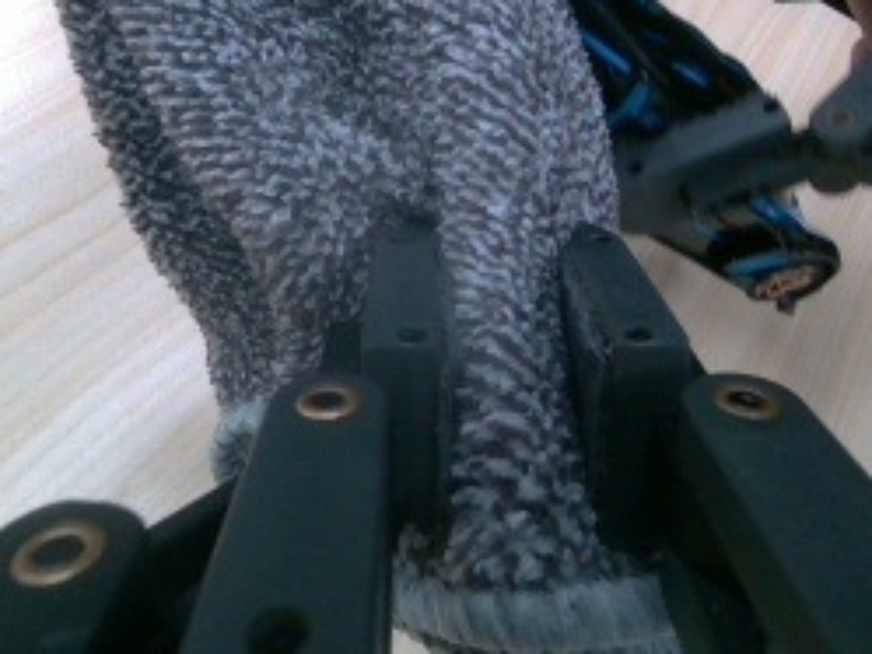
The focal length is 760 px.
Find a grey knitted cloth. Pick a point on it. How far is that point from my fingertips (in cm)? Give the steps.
Where the fingertips would meet: at (485, 285), depth ≈ 11.4 cm
Grey knitted cloth: at (323, 40), depth ≈ 11.1 cm
Forward = object depth - fingertip depth = 11.1 - 11.4 = -0.3 cm
Right of the fingertips ≈ -2.4 cm
Down from the fingertips ≈ -3.6 cm
Straight-line distance = sqrt(forward^2 + right^2 + down^2) = sqrt((-0.3)^2 + (-2.4)^2 + (-3.6)^2) = 4.3 cm
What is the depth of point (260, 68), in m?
0.107
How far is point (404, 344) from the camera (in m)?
0.076
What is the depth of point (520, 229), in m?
0.096
